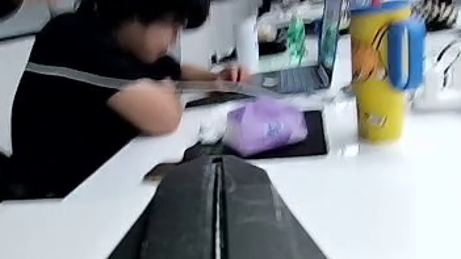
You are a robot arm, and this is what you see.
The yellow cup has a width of 97 mm.
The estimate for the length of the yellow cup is 204 mm.
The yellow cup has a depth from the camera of 551 mm.
